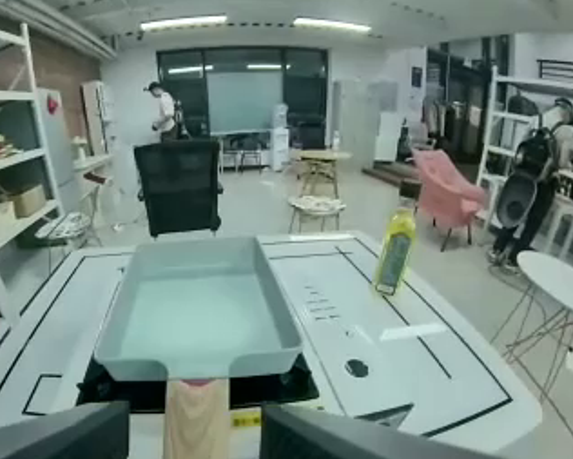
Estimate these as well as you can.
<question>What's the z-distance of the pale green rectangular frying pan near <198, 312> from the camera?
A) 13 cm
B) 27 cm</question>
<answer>B</answer>
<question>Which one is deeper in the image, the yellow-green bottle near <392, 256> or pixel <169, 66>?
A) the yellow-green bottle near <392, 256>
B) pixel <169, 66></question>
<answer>B</answer>
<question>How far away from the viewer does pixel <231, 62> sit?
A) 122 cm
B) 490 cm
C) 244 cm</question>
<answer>B</answer>
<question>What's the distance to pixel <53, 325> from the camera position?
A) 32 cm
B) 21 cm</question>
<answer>A</answer>
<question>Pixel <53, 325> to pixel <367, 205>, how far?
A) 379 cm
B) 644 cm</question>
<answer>A</answer>
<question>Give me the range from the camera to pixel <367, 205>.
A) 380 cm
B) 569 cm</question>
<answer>A</answer>
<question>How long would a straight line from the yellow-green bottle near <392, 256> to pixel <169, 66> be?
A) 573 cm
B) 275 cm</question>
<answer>A</answer>
